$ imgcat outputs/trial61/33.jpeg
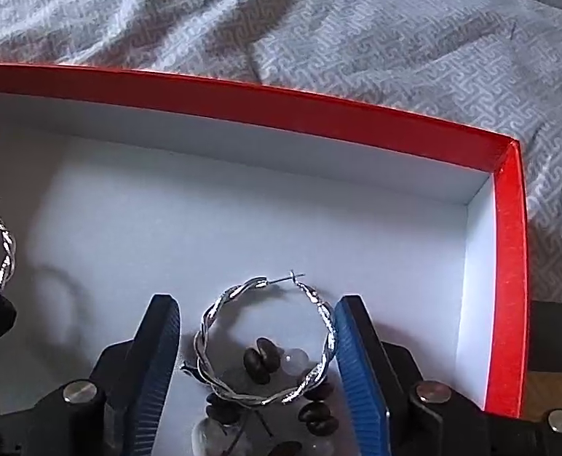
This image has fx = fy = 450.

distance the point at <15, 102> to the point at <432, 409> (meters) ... 0.16
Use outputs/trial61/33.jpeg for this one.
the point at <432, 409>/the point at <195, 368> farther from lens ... point at <195, 368>
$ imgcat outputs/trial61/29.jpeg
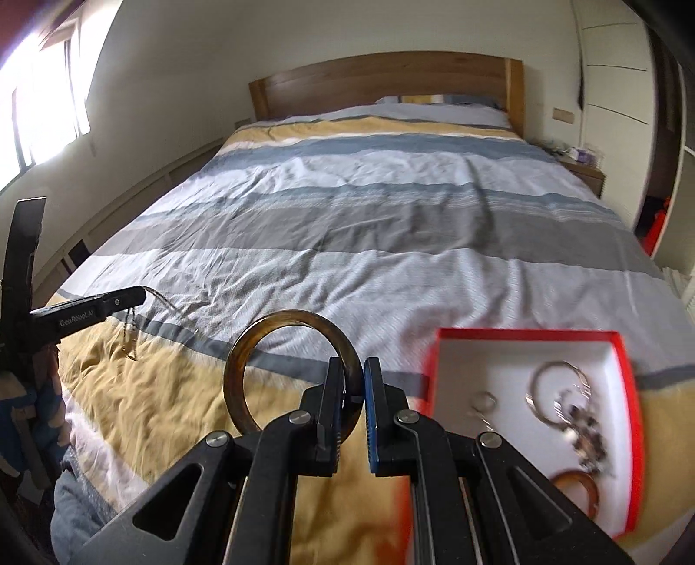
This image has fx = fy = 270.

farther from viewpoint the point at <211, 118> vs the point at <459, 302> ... point at <211, 118>
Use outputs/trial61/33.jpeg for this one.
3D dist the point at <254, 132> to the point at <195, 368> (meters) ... 0.07
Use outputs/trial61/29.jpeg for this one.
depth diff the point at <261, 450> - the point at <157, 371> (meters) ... -0.20
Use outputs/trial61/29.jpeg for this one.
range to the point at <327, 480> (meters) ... 0.18
